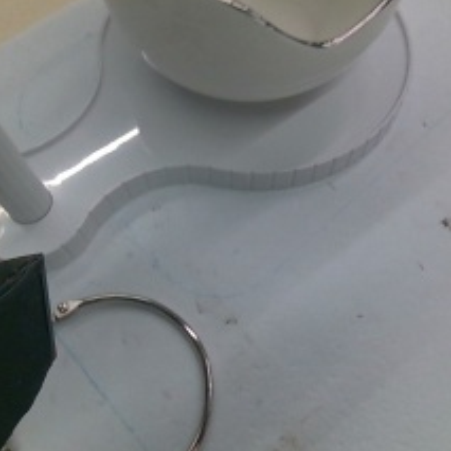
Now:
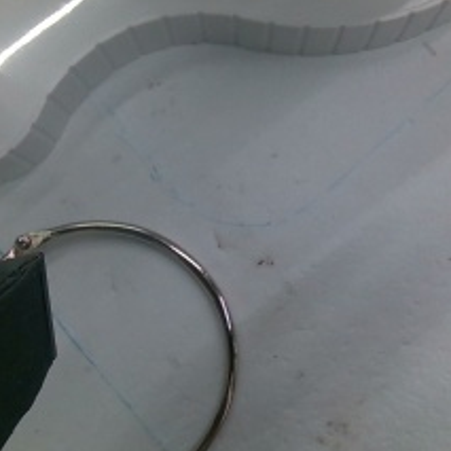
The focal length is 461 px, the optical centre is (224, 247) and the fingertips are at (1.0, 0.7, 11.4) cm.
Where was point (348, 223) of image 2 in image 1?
[287, 294]
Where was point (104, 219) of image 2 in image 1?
[119, 291]
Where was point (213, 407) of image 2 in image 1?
[194, 428]
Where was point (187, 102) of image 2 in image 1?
[178, 219]
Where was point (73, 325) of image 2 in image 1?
[92, 369]
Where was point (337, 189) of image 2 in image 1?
[278, 272]
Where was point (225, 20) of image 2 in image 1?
[203, 169]
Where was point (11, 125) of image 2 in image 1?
[63, 230]
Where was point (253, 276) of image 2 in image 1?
[222, 331]
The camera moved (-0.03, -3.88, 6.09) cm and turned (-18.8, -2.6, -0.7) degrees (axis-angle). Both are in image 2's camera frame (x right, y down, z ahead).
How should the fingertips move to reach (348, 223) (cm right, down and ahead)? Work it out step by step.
In image 1: (287, 294)
Lens distortion: small
With the camera's turn undone = (287, 294) rotated by (18.8, 2.6, 0.7) degrees = (311, 141)
Disparity in y = 141 - 223 = -82 px
Pixels from centre = 141 - 247 = -106 px
Depth = (focal length * move down - pixels from centre * move ahead) / disparity = (461 * (-3.88) - (-106) * 6.09) / (-82) = (-1788.68 - (-645.54)) / (-82) = -1143.14 / (-82) = 13.9 cm
Right of the camera = (x - centre x) * depth / focal length = (348 - 224) * 13.9 / 461 = 3.7 cm
Down from the camera = (y - centre y) * depth / focal length = (223 - 247) * 13.9 / 461 = -0.7 cm
From the fingertips = (right, down, depth) - fingertips = (3.7, -0.7, 13.9) - (1.0, 0.7, 11.4) = (2.7, -1.4, 2.5) cm
Between the fingers? no
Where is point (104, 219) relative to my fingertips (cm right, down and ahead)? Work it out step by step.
In image 1: (119, 291)
Lens distortion: small
With the camera's turn undone = (119, 291) rotated by (18.8, 2.6, 0.7) degrees = (139, 137)
Disparity in y = 137 - 219 = -82 px
Pixels from centre = 137 - 247 = -110 px
Depth = (focal length * move down - pixels from centre * move ahead) / disparity = (461 * (-3.88) - (-110) * 6.09) / (-82) = (-1788.68 - (-669.9)) / (-82) = -1118.78 / (-82) = 13.6 cm
Right of the camera = (x - centre x) * depth / focal length = (104 - 224) * 13.6 / 461 = -3.5 cm
Down from the camera = (y - centre y) * depth / focal length = (219 - 247) * 13.6 / 461 = -0.8 cm
From the fingertips = (right, down, depth) - fingertips = (-3.5, -0.8, 13.6) - (1.0, 0.7, 11.4) = (-4.5, -1.5, 2.2) cm
Between the fingers? no
